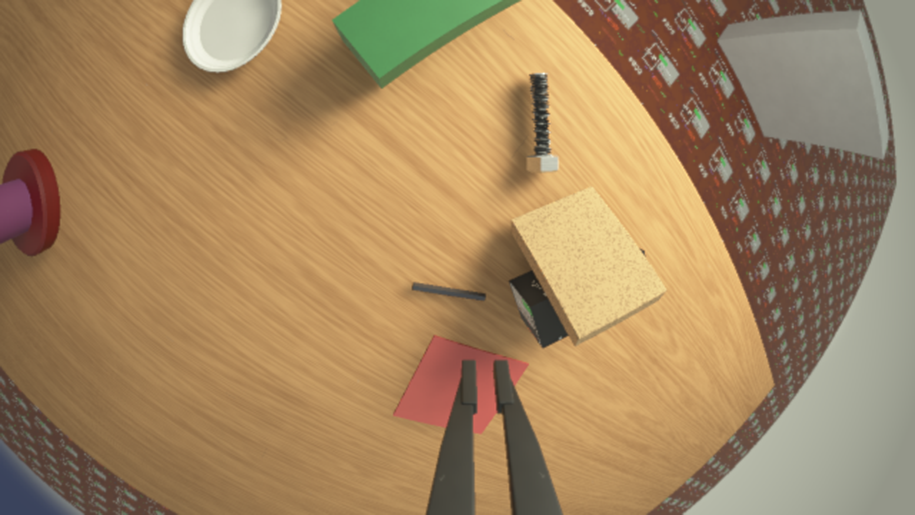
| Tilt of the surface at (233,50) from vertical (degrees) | 89 deg |
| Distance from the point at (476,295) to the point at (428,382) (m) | 0.080 m |
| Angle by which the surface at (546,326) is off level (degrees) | 0 deg |
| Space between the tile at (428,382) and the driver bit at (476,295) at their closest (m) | 0.032 m |
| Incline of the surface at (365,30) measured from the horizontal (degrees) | 0 deg |
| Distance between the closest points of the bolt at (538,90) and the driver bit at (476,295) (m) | 0.085 m |
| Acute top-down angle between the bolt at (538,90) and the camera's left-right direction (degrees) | 86 deg |
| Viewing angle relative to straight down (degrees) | 22 deg |
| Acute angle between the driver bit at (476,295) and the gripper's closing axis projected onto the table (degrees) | 14 deg |
